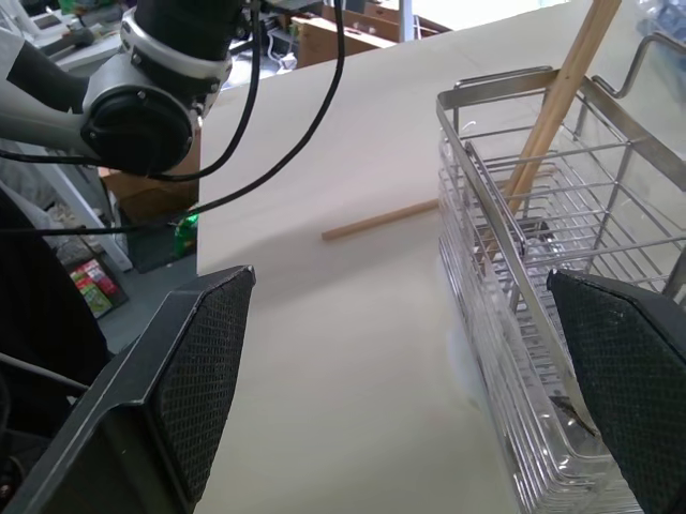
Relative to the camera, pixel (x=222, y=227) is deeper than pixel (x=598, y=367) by 353 millimeters.
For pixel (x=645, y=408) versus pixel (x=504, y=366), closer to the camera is pixel (x=645, y=408).
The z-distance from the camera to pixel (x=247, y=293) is 99 millimeters.
